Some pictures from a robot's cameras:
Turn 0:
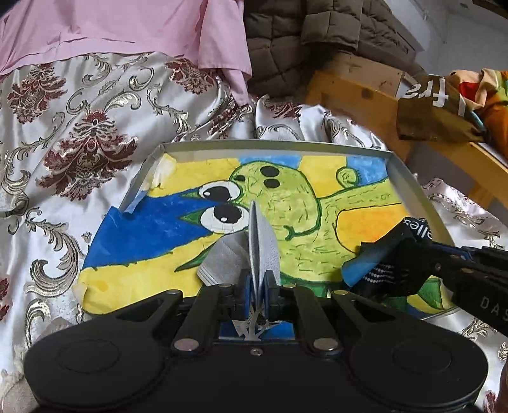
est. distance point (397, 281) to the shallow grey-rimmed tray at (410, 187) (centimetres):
17.4
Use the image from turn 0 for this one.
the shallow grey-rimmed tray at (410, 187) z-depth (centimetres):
27.5
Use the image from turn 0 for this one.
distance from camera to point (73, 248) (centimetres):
20.3
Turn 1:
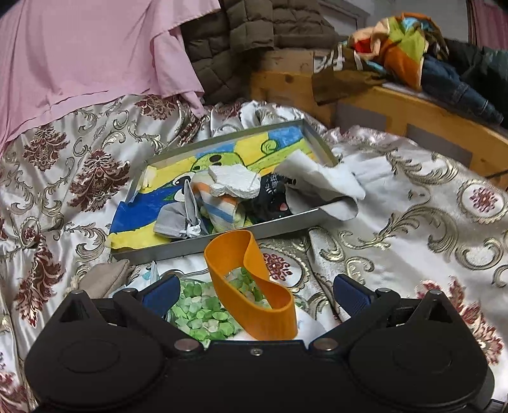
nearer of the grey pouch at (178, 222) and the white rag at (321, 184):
white rag
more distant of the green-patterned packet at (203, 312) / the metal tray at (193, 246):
metal tray
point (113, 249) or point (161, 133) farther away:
point (161, 133)
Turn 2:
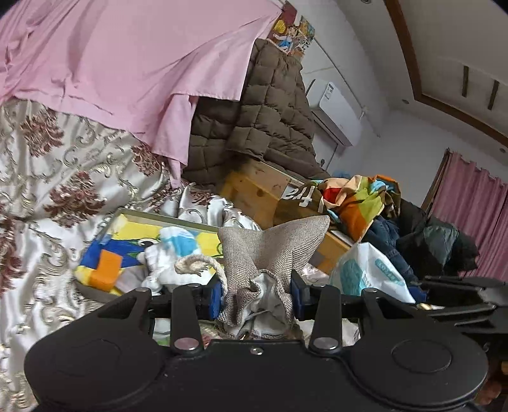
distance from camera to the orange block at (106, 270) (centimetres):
31.5
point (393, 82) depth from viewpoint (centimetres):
200.9
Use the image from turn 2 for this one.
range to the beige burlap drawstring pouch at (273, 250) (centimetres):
15.7
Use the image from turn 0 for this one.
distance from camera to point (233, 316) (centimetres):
9.9
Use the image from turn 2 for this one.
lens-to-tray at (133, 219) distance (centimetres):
50.8
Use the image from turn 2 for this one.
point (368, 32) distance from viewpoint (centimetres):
142.0
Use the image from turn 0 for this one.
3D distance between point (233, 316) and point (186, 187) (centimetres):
22.6
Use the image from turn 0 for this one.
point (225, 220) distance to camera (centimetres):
25.6
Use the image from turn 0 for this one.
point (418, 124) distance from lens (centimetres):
33.0
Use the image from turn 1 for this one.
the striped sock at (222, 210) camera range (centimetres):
29.2
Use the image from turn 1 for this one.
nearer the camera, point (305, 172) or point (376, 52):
point (305, 172)
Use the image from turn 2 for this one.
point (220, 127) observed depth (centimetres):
82.6
